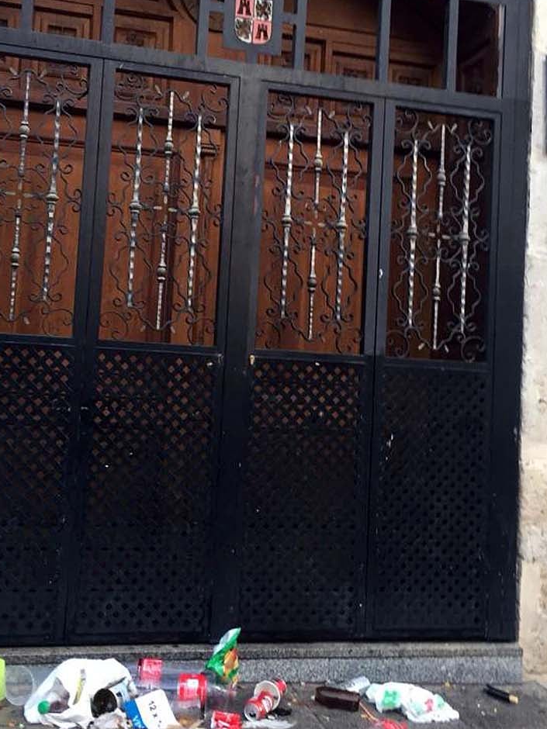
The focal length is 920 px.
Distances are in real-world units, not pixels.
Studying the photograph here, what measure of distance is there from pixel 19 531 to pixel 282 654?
1.33 meters

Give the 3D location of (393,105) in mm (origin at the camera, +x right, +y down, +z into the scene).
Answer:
(602, -1294, 4575)

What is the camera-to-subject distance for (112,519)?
4205 mm

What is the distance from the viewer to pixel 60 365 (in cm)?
411

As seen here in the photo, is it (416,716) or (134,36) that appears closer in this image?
(416,716)

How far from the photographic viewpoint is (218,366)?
4.33 meters

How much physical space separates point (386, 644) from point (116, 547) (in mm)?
1395

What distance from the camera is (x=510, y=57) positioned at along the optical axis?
187 inches

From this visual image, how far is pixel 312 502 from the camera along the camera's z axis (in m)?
4.47

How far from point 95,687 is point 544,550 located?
7.64 feet

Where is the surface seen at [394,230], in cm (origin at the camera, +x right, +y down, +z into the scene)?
(63, -69, 477)

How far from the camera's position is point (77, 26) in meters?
4.81

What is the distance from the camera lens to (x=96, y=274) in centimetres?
417

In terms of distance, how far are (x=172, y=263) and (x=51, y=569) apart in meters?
1.60

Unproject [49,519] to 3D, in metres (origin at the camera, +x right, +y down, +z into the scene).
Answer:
(-1.00, 0.69, 4.12)

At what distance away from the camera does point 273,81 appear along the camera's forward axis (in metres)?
4.40

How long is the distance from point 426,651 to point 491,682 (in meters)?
0.37

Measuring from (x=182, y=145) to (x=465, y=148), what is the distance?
1.47 metres

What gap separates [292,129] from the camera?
14.6 feet

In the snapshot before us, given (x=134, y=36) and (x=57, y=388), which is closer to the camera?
(x=57, y=388)
